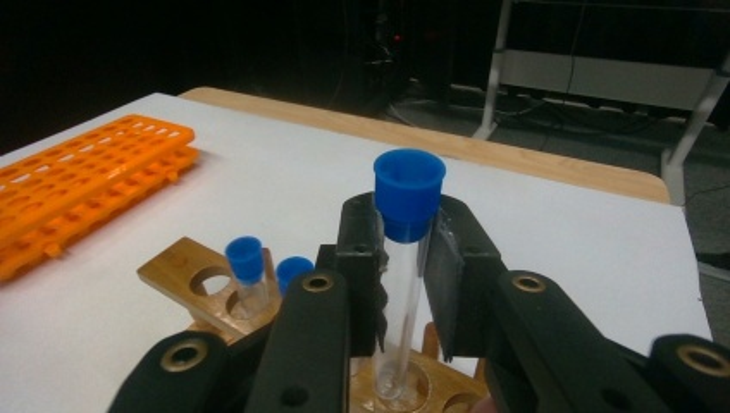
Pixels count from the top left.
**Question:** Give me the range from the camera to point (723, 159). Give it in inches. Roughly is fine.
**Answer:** 61 inches.

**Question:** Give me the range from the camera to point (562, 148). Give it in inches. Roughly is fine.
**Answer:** 67 inches.

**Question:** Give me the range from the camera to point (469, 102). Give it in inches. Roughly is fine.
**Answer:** 84 inches.

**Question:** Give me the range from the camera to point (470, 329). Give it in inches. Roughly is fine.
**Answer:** 3 inches.

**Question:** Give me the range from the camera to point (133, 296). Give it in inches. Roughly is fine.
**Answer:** 12 inches.

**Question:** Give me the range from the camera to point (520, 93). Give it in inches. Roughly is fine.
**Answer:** 83 inches.

